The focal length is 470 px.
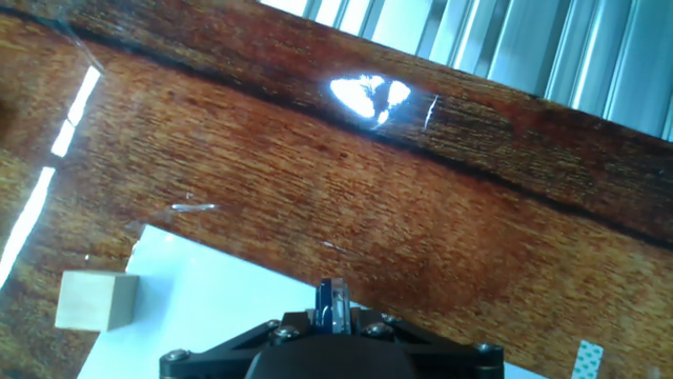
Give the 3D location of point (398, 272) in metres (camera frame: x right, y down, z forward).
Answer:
(0.035, 0.053, 0.287)

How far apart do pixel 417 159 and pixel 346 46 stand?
88 mm

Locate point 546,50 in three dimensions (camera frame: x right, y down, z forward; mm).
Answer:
(135, -88, 312)

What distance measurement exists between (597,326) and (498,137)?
126 mm

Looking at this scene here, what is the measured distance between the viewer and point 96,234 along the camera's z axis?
294mm

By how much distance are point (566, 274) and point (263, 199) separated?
189 mm

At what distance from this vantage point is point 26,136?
30.5 cm

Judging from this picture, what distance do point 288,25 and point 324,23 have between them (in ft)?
0.078

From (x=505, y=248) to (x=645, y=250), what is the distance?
8.4cm

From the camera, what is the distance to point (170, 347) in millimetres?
282

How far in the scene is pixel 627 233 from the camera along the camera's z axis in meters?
0.289

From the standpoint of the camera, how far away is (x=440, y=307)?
0.929 ft

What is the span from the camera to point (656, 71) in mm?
308

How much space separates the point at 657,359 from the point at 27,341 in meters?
0.371

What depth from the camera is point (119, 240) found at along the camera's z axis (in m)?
0.293

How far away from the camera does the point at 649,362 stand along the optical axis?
276 millimetres

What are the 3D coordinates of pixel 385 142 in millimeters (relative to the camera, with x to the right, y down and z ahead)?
(29, -27, 302)

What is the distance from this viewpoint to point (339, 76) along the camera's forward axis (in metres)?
0.309

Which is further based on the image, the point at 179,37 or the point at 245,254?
the point at 179,37

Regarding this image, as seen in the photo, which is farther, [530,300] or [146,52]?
[146,52]

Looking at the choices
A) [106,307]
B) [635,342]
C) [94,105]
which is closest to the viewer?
[106,307]

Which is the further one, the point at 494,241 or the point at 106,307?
the point at 494,241

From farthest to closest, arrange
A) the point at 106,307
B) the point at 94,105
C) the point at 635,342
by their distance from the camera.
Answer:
1. the point at 94,105
2. the point at 635,342
3. the point at 106,307
